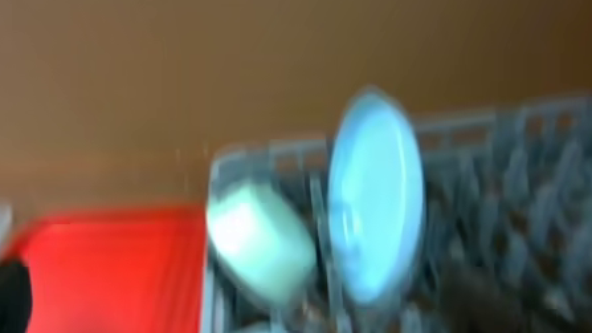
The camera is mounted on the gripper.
the bowl est. width (cm)	11.0
the plate observed depth (cm)	41.7
